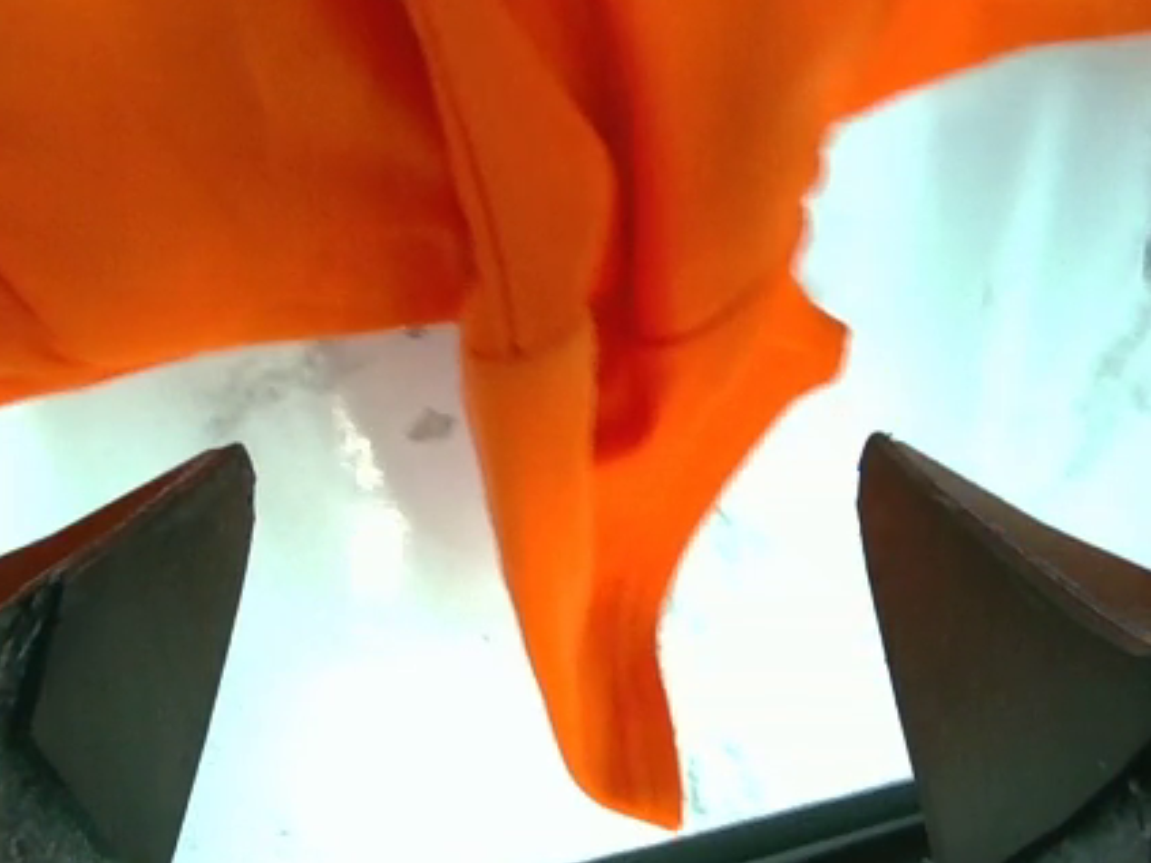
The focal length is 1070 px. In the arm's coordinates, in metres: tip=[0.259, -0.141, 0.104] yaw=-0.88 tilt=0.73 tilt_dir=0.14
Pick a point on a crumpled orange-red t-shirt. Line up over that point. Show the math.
Crumpled orange-red t-shirt: pixel (224, 88)
Where the gripper would land: (476, 404)
Gap right in the image ≈ -0.033 m
Gap up in the image ≈ 0.051 m
Image right, in the arm's axes = (cos(yaw), sin(yaw)) = (cos(-0.88), sin(-0.88)) = (0.637, -0.771)
Image up, in the arm's axes = (-sin(yaw), cos(yaw)) = (0.771, 0.637)
Move = gap right × image right + gap up × image up = -0.033 × (0.637, -0.771) + 0.051 × (0.771, 0.637) = (0.018, 0.058) m
Goal = tip + move = (0.259, -0.141) + (0.018, 0.058) = (0.277, -0.083) m
Length of the move = √(0.018² + 0.058²) = 0.061 m
Lined up to begin with (within 0.02 m)? 0.061 ≥ 0.02, so no
